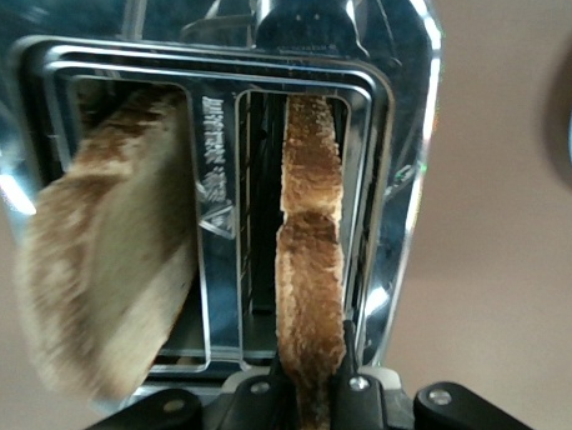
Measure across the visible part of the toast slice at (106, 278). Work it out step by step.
True size: about 9.6 cm
Opposite edges: (106, 121), (106, 398)
Size in pixels = 398 - 121 = 277 px
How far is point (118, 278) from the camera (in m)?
0.159
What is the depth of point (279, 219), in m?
0.223
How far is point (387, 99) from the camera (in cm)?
15.9
